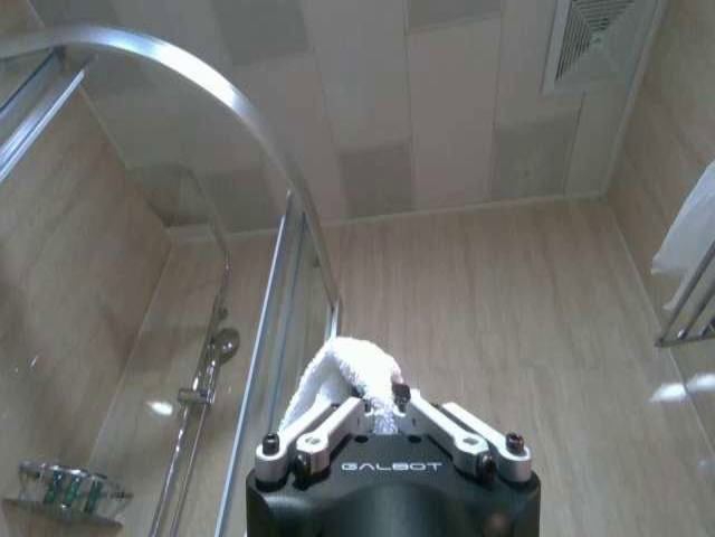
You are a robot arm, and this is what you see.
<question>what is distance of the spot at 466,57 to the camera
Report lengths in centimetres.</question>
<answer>122.4cm.</answer>
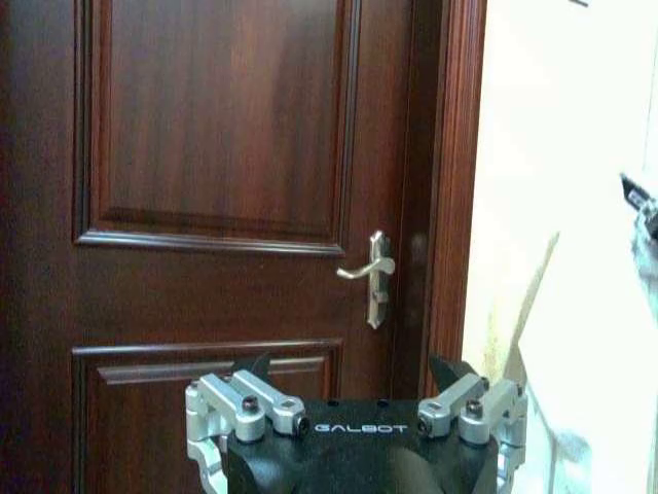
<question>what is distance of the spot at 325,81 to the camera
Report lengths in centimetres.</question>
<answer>63.3cm.</answer>
